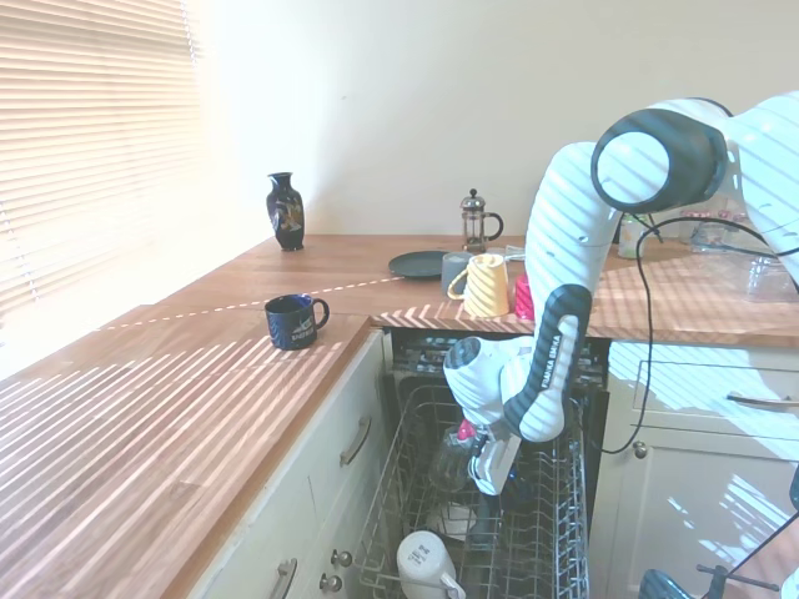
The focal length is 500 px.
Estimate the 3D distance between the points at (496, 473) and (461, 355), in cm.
22.5
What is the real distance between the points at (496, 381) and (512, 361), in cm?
4.6
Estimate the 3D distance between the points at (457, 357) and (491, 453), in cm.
18.4
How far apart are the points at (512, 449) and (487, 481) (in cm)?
9.0
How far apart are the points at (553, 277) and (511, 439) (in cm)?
37.6
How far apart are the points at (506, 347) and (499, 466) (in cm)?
22.1
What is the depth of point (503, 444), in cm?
87.2
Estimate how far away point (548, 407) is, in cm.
68.9
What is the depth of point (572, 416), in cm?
71.0
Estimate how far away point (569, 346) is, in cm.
65.3
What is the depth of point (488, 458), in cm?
82.7
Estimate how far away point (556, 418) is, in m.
0.695
